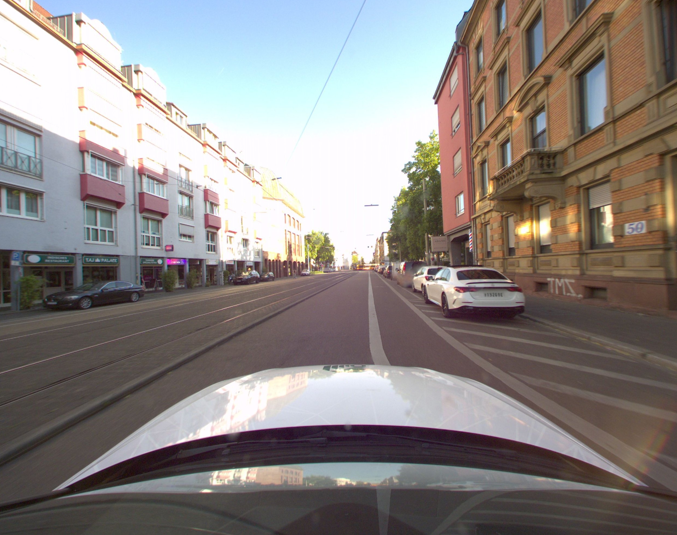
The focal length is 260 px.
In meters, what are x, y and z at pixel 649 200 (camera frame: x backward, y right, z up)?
(-6.32, 7.55, 1.61)

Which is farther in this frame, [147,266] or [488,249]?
[147,266]

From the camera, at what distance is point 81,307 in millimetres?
14050

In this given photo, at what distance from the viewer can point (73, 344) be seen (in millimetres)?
5809

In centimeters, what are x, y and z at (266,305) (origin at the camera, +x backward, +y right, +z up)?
(-1088, -296, -154)

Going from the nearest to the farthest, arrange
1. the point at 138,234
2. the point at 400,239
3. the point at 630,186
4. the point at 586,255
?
the point at 630,186
the point at 586,255
the point at 138,234
the point at 400,239

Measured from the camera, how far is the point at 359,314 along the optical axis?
845 cm

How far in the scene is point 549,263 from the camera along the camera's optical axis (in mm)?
10326

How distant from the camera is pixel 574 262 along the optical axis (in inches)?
344

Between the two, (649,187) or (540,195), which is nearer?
(649,187)

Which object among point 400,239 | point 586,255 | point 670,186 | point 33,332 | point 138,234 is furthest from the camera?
point 400,239

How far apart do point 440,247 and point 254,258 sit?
1157 inches

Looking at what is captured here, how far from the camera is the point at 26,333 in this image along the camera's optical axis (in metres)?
7.36

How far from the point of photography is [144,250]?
2133 cm

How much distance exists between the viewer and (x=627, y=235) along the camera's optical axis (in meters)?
6.96

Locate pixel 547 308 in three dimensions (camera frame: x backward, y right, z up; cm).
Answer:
(-786, 626, -122)

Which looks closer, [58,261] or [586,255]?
[586,255]

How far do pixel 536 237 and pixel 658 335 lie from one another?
6981mm

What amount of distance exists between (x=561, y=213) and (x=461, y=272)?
17.9ft

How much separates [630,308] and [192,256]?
1196 inches

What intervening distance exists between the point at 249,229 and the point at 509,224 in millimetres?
35217

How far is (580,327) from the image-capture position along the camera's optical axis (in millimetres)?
5640

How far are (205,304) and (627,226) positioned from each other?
48.7 feet
